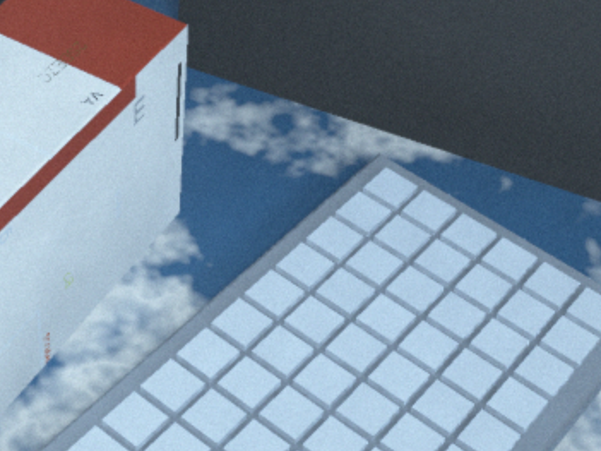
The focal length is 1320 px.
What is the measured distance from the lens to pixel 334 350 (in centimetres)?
47.7

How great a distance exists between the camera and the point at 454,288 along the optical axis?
0.505 m

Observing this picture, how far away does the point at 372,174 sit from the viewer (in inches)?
21.48

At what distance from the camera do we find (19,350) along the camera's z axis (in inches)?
17.91

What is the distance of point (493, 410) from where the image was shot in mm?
467

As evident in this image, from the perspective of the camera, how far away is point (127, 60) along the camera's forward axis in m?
0.450

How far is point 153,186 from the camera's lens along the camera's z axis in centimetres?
50.1
